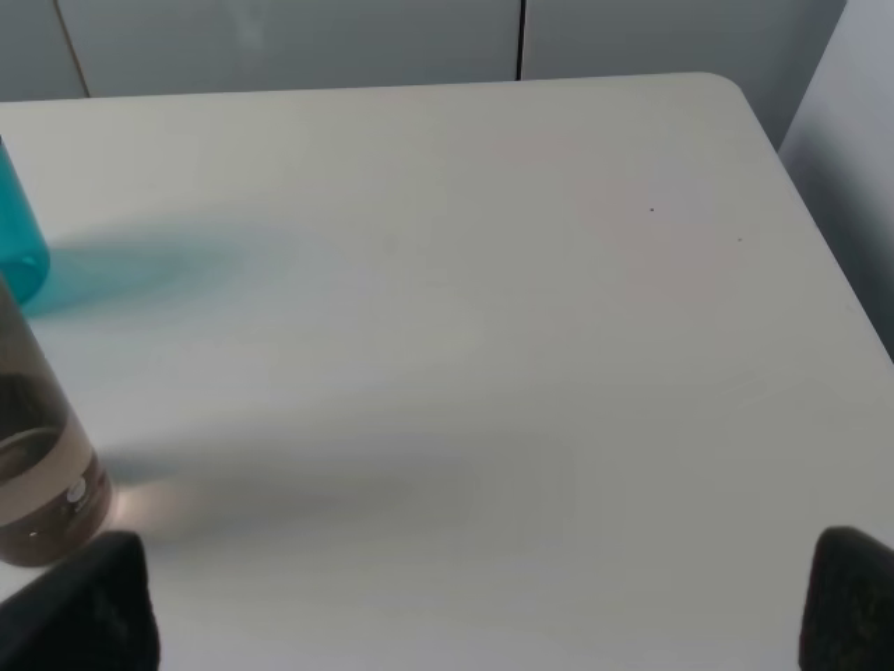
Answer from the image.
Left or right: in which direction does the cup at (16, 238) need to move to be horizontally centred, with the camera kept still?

Right

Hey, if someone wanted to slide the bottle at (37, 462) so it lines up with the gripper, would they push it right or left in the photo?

Right

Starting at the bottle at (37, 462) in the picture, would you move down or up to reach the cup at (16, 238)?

Up

